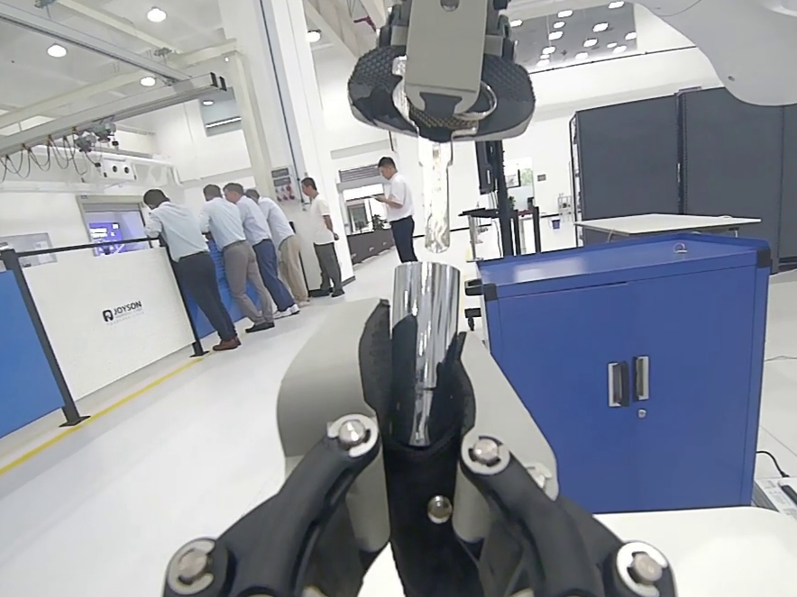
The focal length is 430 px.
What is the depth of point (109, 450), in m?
2.346
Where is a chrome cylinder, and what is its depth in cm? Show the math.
Pixel: (425, 292)
Endpoints: (419, 446), (427, 263)
Size in the image = sqrt((427 - 419)**2 + (446 - 263)**2) = 183 px
Actual size ~ 4.9 cm
Depth = focal length * actual size / size in the image = 430 * 4.9 / 183 = 11.5 cm
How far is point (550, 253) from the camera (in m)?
1.290
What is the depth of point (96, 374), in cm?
300.6
